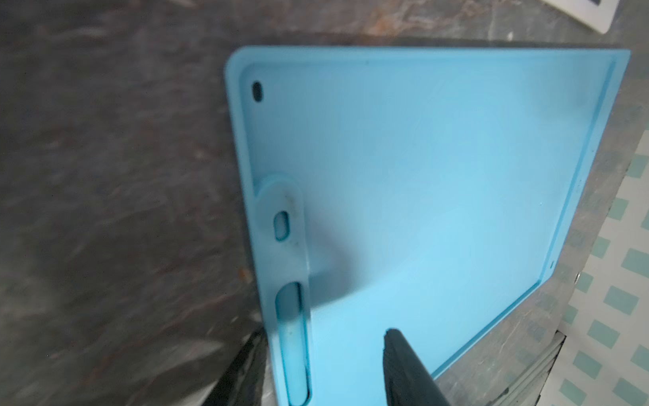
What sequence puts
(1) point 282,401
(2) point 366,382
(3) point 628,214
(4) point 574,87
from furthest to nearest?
(3) point 628,214
(4) point 574,87
(2) point 366,382
(1) point 282,401

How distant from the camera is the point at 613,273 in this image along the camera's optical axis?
0.416m

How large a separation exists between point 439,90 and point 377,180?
4.0cm

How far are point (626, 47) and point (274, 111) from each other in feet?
0.867

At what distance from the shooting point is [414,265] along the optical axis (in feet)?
0.432

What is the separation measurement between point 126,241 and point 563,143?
254 millimetres

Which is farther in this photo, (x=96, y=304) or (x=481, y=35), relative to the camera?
(x=481, y=35)

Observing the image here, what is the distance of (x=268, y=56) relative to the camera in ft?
0.213

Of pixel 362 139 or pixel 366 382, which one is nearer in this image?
pixel 362 139

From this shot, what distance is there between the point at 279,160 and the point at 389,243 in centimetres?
6.3

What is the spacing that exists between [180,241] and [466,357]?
239 mm

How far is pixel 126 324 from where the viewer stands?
68 millimetres

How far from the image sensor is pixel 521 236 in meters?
0.200

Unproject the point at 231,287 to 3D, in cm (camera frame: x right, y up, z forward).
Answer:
(-2.9, -2.4, 8.2)

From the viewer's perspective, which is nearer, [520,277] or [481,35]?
[481,35]

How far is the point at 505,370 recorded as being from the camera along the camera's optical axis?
12.28 inches

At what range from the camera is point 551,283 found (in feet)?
1.011

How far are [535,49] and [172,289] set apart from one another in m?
0.177

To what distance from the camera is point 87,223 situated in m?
0.057

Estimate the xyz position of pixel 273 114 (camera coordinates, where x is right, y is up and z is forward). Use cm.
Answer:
(-1.4, 2.2, 7.2)

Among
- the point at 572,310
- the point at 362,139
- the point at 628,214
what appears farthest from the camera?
the point at 572,310

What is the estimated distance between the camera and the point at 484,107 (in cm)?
12.0

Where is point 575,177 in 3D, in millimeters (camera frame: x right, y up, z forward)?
(208, 20, 224)
